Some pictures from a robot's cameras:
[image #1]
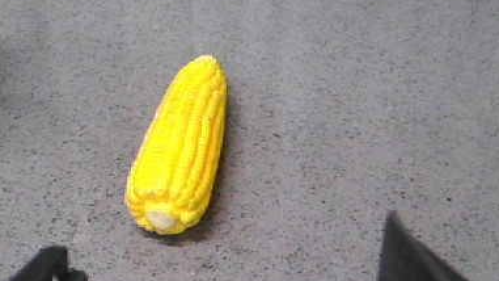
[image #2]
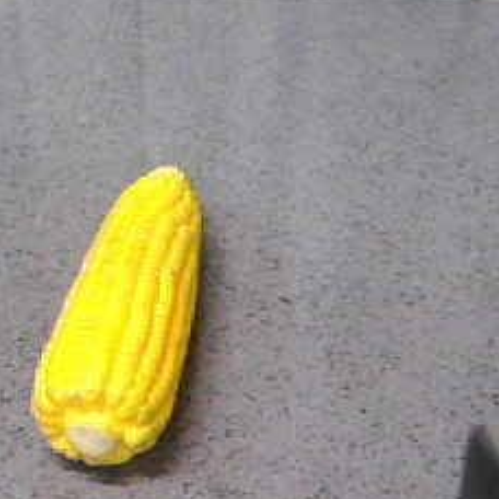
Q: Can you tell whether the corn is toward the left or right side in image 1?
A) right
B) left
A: B
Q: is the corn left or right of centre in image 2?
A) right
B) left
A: B
